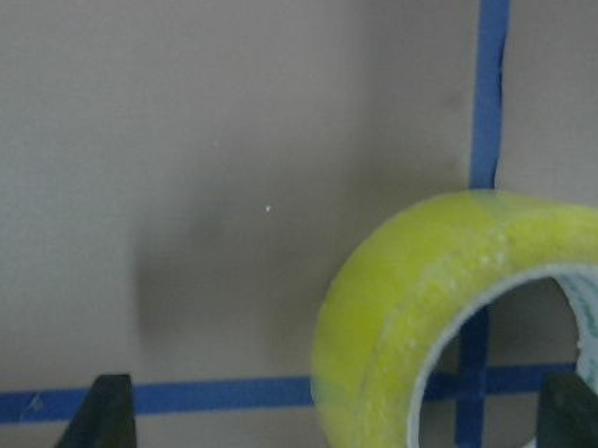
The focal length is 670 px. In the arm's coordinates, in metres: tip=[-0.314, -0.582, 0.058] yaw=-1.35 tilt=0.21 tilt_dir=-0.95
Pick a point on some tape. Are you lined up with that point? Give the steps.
Tape: pixel (391, 316)
Where the gripper would land: (294, 332)
Gap right in the image ≈ 0.016 m
Gap up in the image ≈ 0.016 m
Image right, in the arm's axes = (cos(yaw), sin(yaw)) = (cos(-1.35), sin(-1.35)) = (0.219, -0.976)
Image up, in the arm's axes = (-sin(yaw), cos(yaw)) = (0.976, 0.219)
Move = gap right × image right + gap up × image up = 0.016 × (0.219, -0.976) + 0.016 × (0.976, 0.219) = (0.019, -0.012) m
Goal = tip + move = (-0.314, -0.582) + (0.019, -0.012) = (-0.295, -0.594) m
Length of the move = √(0.019² + (-0.012)²) = 0.022 m
Lined up (within 0.02 m)? 0.022 ≥ 0.02, so no
